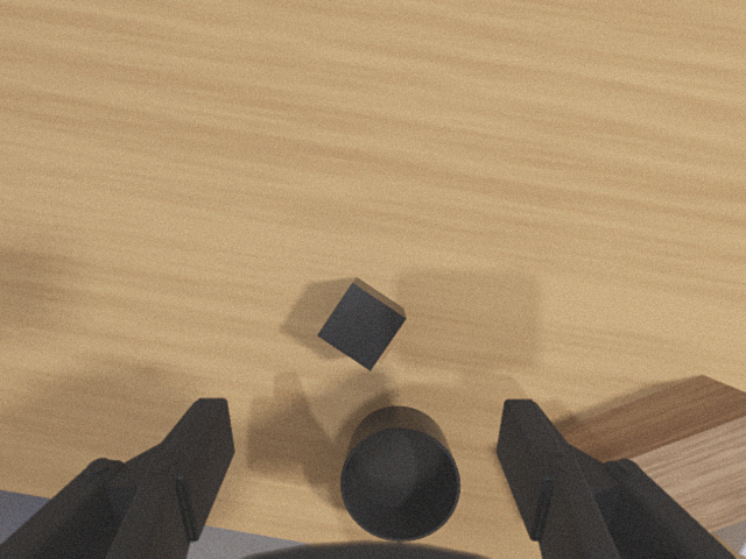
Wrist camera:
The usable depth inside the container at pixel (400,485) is 2 centimeters.
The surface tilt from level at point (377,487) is 0°.
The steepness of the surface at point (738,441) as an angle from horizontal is 0°.
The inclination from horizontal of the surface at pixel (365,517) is 87°.
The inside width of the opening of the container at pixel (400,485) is 5 centimeters.
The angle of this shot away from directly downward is 5°.
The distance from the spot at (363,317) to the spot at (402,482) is 8 centimeters.
